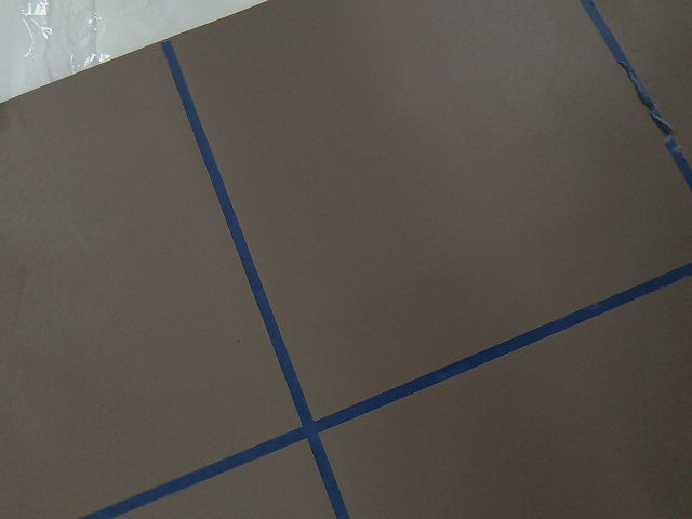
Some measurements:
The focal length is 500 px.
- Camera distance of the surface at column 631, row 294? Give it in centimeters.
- approx. 44.1 centimetres
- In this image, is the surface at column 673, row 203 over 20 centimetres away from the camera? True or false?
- true
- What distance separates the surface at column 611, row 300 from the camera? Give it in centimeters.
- approx. 44.0 centimetres
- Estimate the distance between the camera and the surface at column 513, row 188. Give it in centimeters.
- approx. 46.2 centimetres
